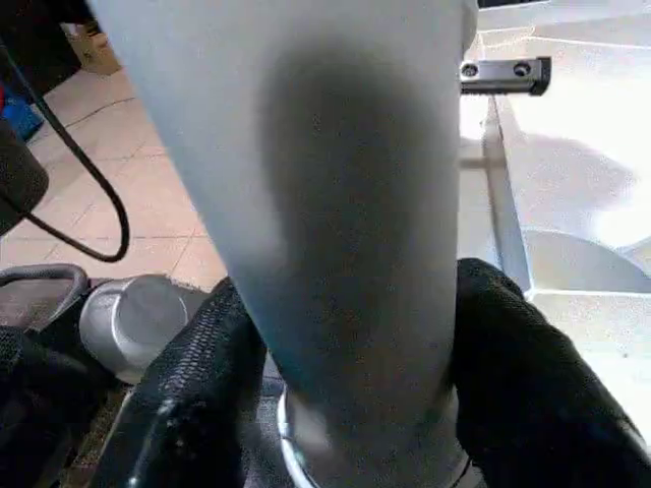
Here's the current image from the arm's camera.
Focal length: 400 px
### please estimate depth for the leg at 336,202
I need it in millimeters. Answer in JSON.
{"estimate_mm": 53}

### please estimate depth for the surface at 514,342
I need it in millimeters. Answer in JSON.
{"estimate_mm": 73}

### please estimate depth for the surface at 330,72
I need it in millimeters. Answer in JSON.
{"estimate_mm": 44}

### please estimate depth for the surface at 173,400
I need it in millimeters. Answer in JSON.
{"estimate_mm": 63}

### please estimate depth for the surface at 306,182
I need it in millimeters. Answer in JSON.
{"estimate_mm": 52}

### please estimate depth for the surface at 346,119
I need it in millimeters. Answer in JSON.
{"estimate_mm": 47}

